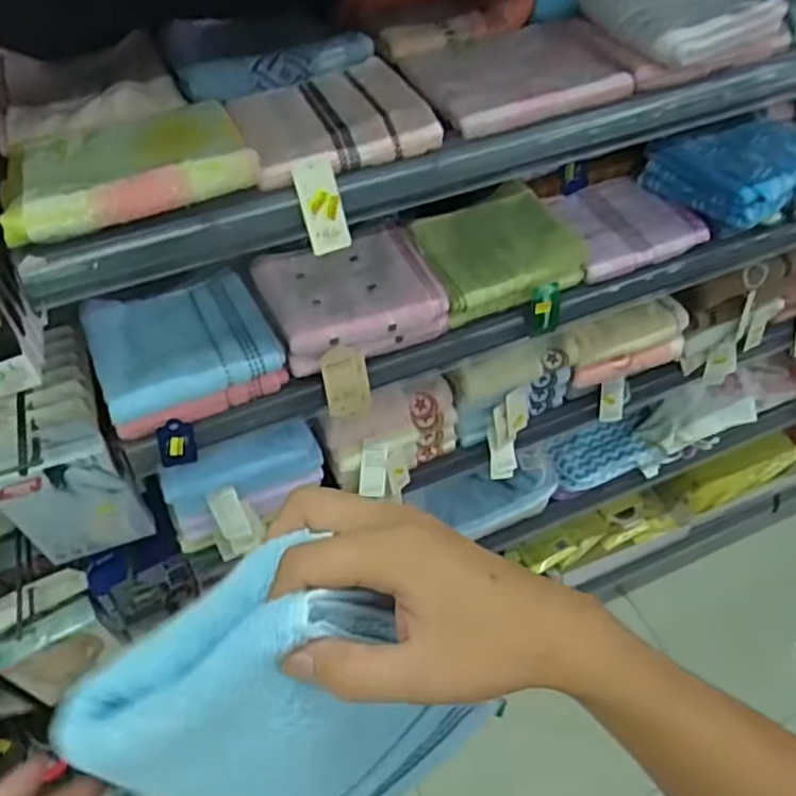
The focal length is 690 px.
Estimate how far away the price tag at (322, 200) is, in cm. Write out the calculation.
Opposite edges: (307, 159), (334, 252)
True size ≈ 8.5 cm
Apparent size = √((334 − 307)² + (252 − 159)²) = 97 px
Distance from the camera = focal length × true size / apparent size = 690 × 8.5 / 97 = 60.5 cm
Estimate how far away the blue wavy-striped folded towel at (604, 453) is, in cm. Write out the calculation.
Opposite edges: (556, 493), (661, 455)
True size ≈ 21.7 cm
Apparent size = √((661 − 556)² + (493 − 455)²) = 112 px
Distance from the camera = focal length × true size / apparent size = 690 × 21.7 / 112 = 133.7 cm
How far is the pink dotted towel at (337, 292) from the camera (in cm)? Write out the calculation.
Opposite edges: (272, 319), (434, 274)
True size ≈ 19.9 cm
Apparent size = √((434 − 272)² + (319 − 274)²) = 168 px
Distance from the camera = focal length × true size / apparent size = 690 × 19.9 / 168 = 81.7 cm
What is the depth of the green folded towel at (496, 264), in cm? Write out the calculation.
Opposite edges: (440, 281), (570, 228)
True size ≈ 17.6 cm
Apparent size = √((570 − 440)² + (281 − 228)²) = 140 px
Distance from the camera = focal length × true size / apparent size = 690 × 17.6 / 140 = 86.7 cm
